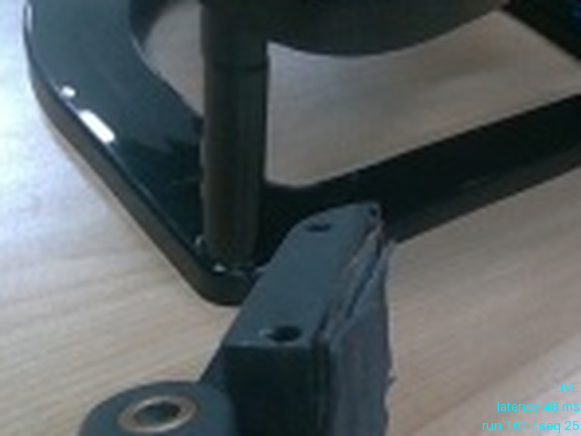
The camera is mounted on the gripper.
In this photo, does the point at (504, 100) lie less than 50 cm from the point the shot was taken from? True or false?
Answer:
True
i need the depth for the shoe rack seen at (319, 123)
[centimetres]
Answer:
34.0 cm
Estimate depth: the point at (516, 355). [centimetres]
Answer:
25.5 cm
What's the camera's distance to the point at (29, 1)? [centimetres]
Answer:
36.4 cm
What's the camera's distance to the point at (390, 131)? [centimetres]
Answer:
34.2 cm
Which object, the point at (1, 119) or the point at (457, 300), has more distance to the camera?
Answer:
The point at (1, 119)
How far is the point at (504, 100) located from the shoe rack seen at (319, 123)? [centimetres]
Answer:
8.7 cm
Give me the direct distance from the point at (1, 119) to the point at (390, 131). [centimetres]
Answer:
13.5 cm
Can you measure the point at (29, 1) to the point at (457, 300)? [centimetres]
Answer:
20.5 cm
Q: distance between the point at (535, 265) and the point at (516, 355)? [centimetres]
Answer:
4.5 cm
